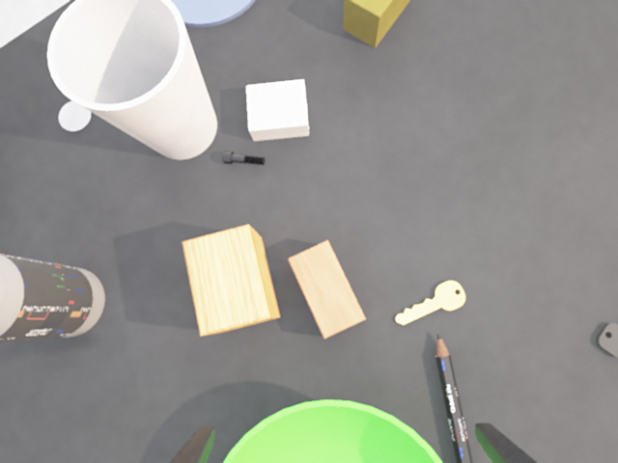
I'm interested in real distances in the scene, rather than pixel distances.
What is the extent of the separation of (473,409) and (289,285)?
142 millimetres

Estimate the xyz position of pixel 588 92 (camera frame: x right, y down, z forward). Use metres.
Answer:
(0.201, -0.101, 0.307)

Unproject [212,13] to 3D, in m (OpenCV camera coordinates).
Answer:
(-0.075, -0.171, 0.334)

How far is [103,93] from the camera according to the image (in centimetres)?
26.5

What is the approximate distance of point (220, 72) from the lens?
0.33 m

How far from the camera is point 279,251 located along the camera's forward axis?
0.30m

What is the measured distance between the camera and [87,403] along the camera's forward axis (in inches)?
11.27

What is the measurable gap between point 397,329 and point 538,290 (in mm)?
97

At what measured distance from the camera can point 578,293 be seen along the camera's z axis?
28.1 centimetres

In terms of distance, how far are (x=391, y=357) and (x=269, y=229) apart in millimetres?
120

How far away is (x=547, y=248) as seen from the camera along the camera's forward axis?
0.944 ft

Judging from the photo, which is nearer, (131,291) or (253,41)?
(131,291)

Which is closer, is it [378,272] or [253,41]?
[378,272]

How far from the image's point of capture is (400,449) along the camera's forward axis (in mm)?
250

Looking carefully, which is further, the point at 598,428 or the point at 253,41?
the point at 253,41

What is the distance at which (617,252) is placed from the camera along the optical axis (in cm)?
28.4

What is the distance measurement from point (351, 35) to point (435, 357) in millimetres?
243
